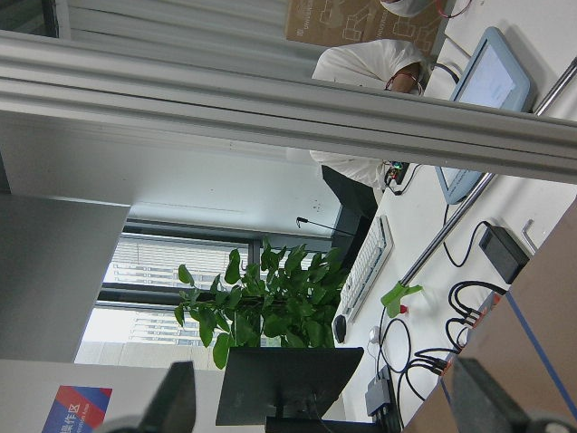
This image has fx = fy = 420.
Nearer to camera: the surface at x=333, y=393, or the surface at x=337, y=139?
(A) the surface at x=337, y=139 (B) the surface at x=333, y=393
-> A
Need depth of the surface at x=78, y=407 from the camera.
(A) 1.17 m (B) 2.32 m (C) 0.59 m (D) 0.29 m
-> B
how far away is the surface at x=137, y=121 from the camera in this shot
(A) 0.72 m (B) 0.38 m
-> B
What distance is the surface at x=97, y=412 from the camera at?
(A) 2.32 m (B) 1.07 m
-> A
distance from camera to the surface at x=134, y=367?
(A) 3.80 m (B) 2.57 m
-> B
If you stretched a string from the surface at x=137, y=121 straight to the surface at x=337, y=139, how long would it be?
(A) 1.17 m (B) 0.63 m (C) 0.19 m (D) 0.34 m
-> C
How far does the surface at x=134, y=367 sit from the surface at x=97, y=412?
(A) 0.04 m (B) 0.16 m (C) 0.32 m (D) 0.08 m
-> C
